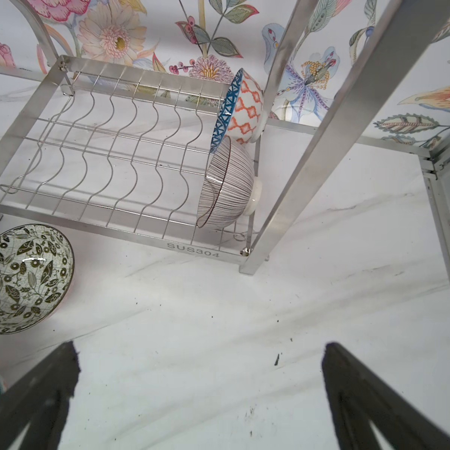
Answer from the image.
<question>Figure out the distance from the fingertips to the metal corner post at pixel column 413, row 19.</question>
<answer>approx 14.3 cm</answer>
